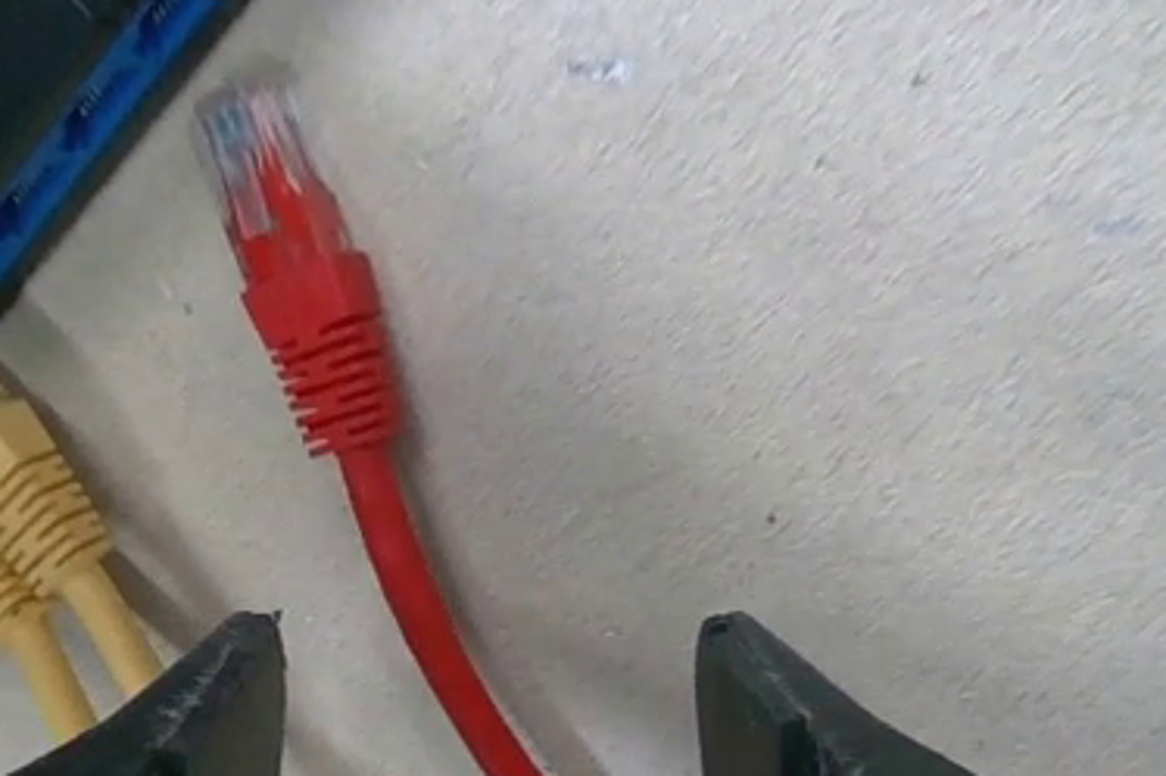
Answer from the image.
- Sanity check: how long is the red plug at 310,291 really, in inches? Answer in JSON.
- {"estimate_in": 1.8}
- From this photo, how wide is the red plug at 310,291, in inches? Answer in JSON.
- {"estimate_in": 0.5}
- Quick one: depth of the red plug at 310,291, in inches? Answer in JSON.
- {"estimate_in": 6.2}
